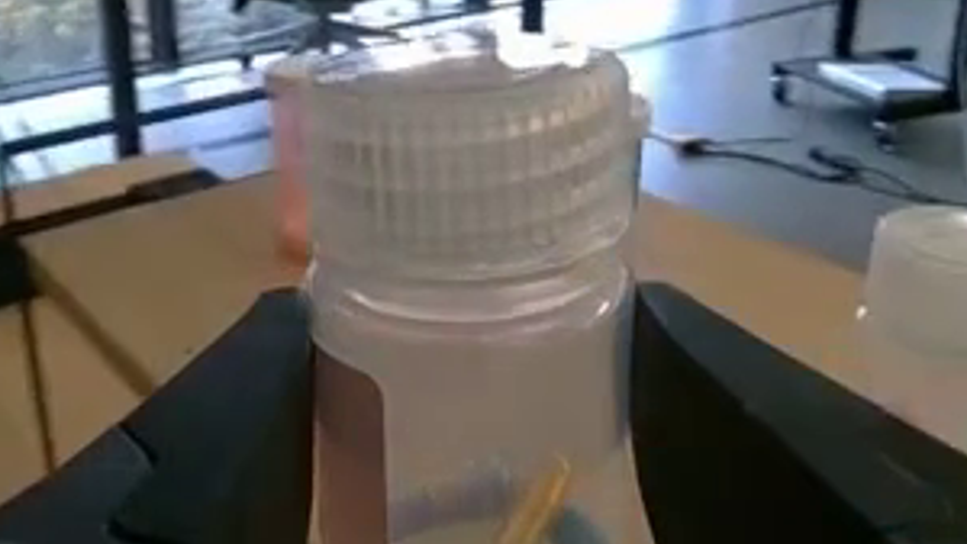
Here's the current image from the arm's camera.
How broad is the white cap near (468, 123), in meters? 0.030 m
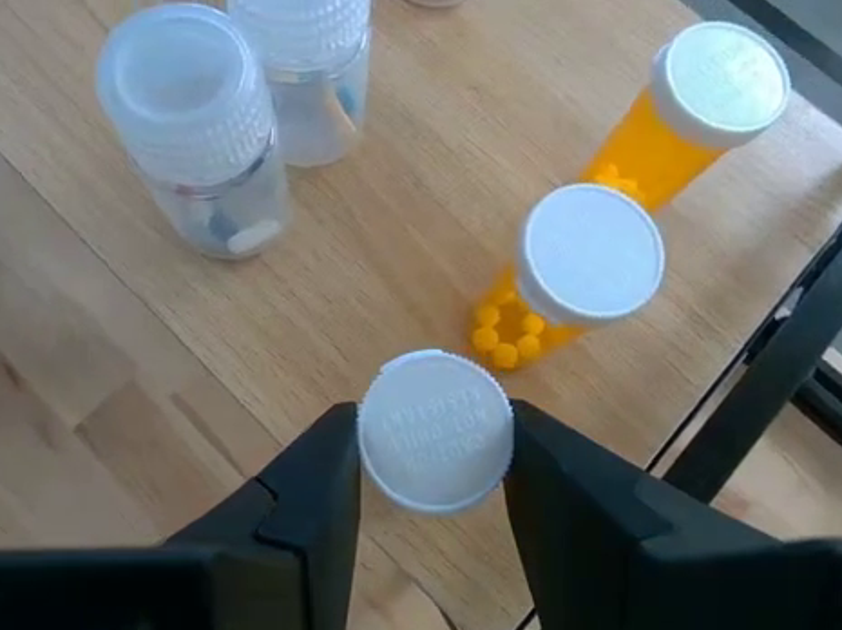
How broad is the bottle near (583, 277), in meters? 0.024 m
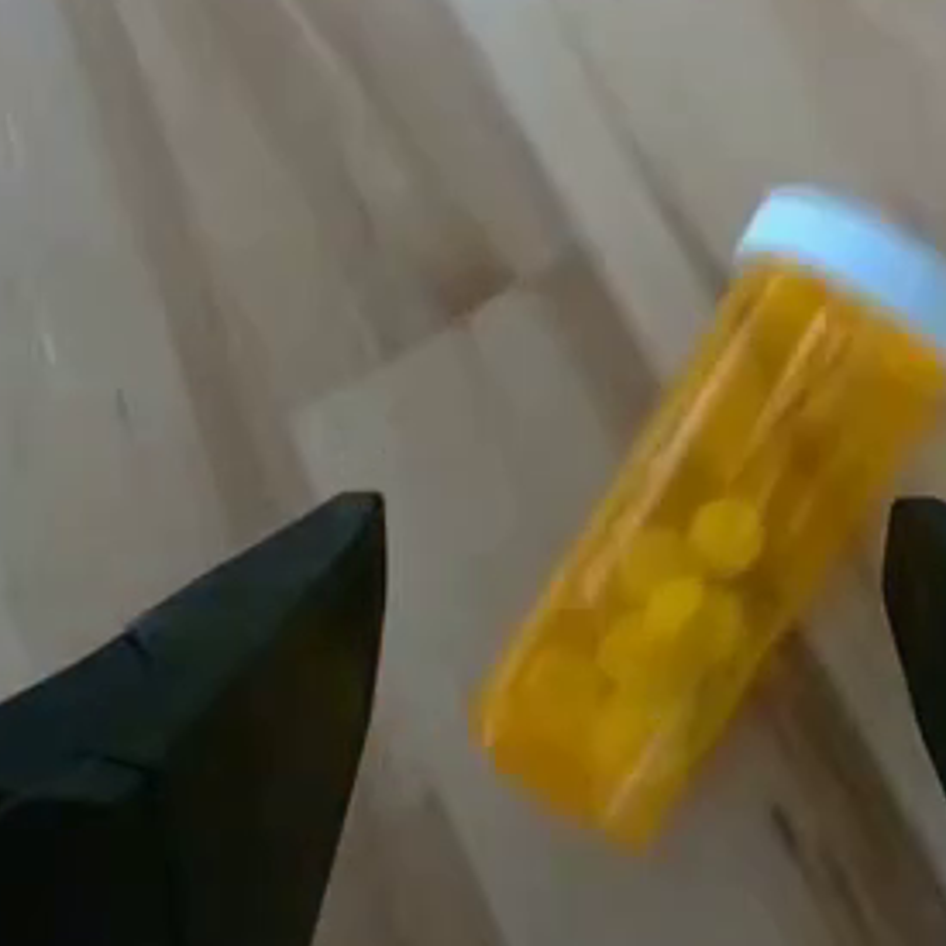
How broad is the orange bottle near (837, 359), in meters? 0.023 m
